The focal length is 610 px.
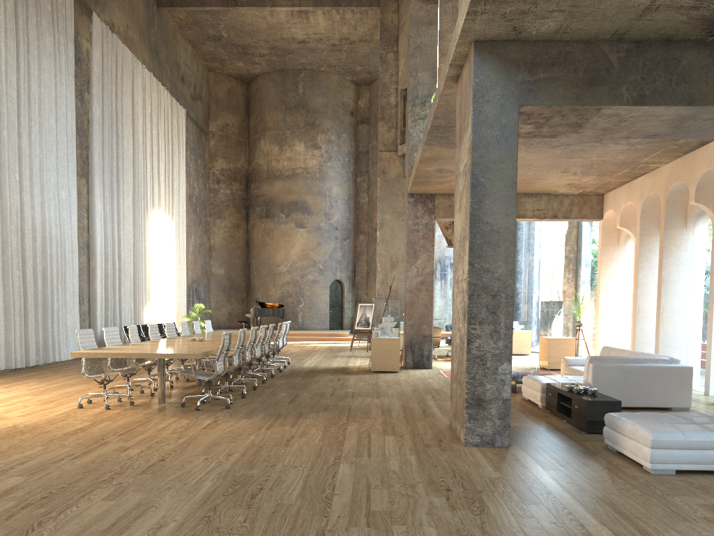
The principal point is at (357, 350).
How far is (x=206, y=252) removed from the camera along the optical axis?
26.6 meters

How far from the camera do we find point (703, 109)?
5.83 meters

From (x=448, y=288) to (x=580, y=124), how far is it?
20801 mm

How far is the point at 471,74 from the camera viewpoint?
5.86m

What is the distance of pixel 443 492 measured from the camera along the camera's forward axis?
14.7 feet

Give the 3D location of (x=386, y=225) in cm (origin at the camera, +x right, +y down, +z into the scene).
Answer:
(98, -418, 2035)

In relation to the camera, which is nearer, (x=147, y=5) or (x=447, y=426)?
(x=447, y=426)

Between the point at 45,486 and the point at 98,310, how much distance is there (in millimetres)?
12294

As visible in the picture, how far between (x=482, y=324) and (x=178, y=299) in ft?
59.9

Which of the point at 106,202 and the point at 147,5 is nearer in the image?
the point at 106,202

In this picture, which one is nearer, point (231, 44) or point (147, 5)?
point (147, 5)

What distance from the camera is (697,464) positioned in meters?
5.03

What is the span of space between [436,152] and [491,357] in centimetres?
509

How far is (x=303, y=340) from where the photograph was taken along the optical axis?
24.7 m

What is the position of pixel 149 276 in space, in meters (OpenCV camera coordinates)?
(-6.54, -2.34, 19.32)

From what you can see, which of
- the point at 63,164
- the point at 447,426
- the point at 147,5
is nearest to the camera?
the point at 447,426

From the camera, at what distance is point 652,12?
203 inches

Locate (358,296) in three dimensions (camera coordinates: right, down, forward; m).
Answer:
(0.05, -2.55, 28.94)

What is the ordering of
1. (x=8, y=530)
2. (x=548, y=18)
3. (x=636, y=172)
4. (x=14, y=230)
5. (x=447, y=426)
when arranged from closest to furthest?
1. (x=8, y=530)
2. (x=548, y=18)
3. (x=447, y=426)
4. (x=636, y=172)
5. (x=14, y=230)

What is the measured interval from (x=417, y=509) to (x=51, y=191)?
1266 centimetres

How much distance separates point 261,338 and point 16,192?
592 cm

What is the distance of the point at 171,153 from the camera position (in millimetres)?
21360

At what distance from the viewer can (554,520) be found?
3.92 metres
